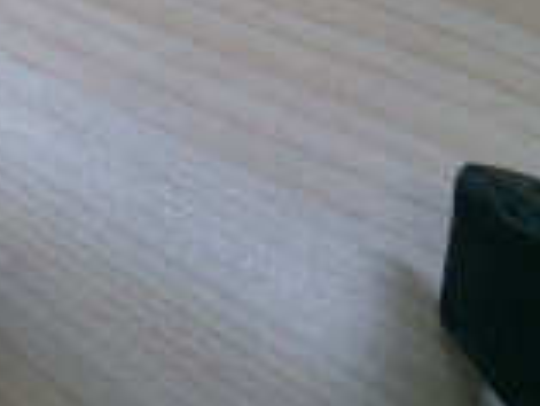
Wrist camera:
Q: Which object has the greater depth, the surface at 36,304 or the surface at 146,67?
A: The surface at 146,67
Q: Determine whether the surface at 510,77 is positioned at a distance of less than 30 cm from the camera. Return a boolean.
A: True
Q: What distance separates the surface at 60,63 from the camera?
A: 12.7 cm
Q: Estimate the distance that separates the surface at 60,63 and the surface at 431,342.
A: 7.6 cm
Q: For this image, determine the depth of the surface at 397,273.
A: 12.3 cm
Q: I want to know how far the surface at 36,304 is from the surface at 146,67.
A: 4.7 cm
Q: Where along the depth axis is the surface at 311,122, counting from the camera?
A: 13.1 cm
